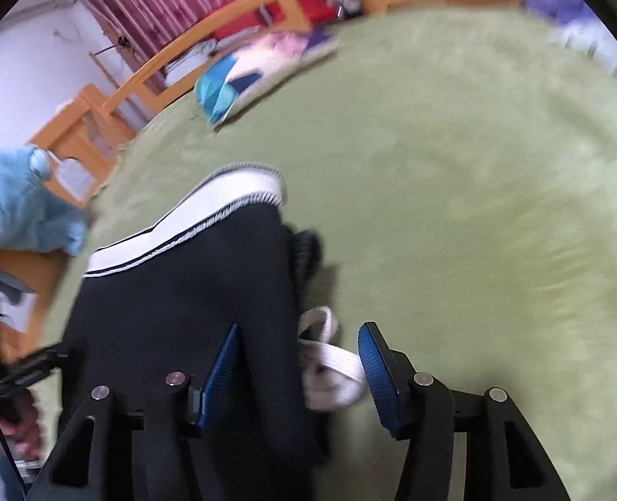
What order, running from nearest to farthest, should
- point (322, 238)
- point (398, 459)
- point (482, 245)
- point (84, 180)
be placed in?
point (398, 459) → point (482, 245) → point (322, 238) → point (84, 180)

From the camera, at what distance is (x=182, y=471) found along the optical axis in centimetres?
3.9

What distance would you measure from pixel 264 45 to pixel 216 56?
44.6cm

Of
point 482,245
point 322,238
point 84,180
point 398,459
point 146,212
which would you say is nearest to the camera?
point 398,459

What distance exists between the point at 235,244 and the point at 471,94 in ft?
1.12

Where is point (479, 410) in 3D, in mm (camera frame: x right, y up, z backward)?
(55, -50, -60)

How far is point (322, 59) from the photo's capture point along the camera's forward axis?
50.5cm

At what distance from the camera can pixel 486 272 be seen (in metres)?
0.15

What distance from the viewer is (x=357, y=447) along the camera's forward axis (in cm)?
12.3

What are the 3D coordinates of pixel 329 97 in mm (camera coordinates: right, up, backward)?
(34, 242, -371)

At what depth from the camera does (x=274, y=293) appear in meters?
0.13

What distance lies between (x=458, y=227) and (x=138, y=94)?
3.848 feet

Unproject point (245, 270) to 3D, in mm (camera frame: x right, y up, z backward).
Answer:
(-34, -11, -140)

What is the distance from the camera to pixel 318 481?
0.12 metres

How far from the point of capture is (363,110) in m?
0.31

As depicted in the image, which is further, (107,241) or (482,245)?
(107,241)

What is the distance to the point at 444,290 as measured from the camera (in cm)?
15.6

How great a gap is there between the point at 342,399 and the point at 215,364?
0.267 feet

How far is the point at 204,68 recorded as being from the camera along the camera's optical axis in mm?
763

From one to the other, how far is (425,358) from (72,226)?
83.6 cm

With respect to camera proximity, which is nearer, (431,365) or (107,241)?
(431,365)

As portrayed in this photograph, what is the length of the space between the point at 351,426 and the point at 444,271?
0.380ft

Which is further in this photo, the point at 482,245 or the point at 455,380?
the point at 482,245
